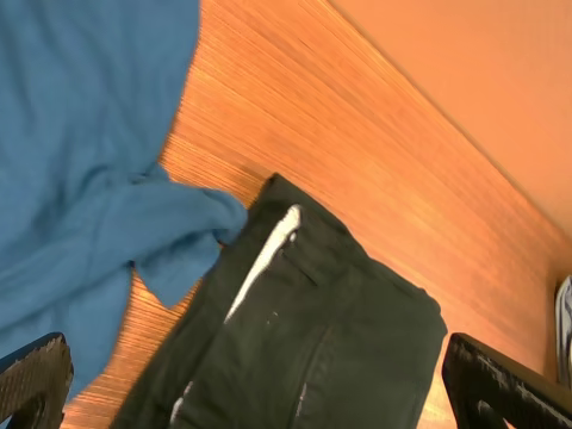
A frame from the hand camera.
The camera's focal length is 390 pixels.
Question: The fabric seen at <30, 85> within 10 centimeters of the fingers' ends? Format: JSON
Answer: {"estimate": false}

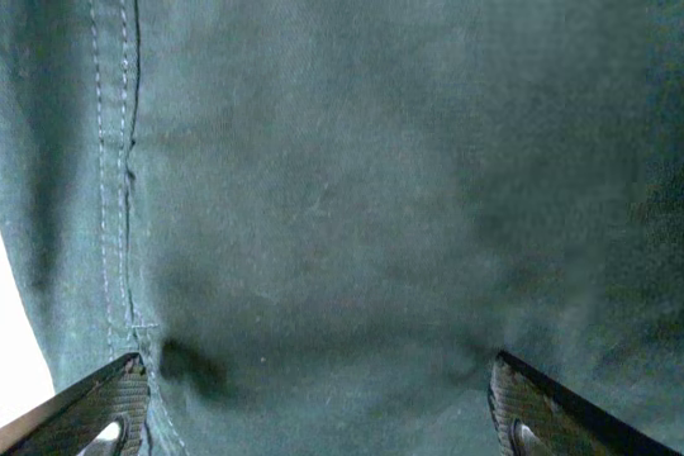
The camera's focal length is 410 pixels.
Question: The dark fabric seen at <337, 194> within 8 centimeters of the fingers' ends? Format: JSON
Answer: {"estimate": true}

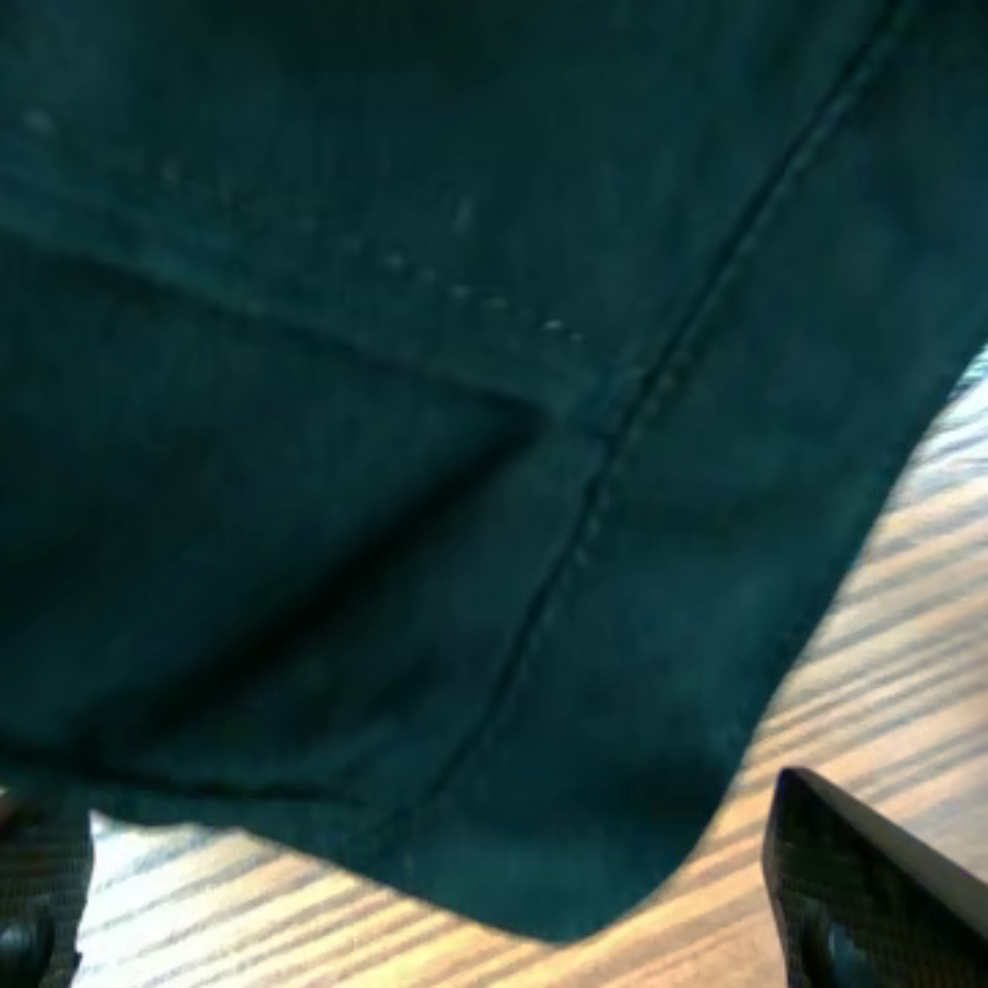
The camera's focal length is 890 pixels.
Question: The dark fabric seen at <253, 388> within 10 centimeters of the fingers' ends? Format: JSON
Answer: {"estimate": true}

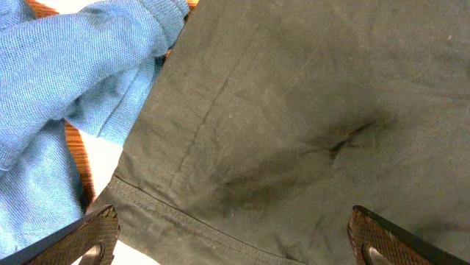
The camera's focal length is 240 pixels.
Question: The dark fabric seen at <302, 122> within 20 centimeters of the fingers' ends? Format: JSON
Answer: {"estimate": true}

